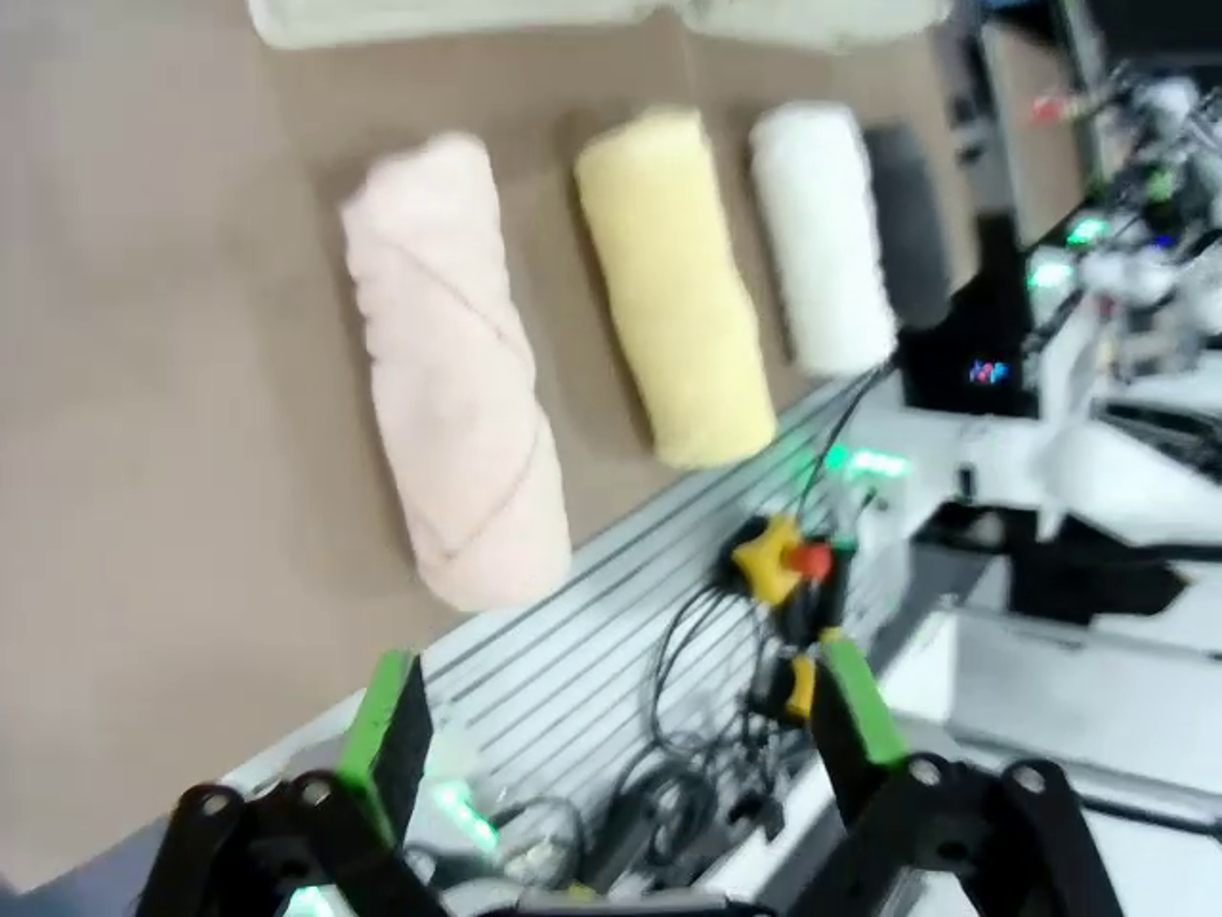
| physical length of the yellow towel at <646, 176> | 20.8 centimeters. |
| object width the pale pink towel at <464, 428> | 7.4 centimeters. |
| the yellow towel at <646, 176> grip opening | 7.7 centimeters. |
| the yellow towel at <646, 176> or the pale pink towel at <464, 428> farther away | The yellow towel. |
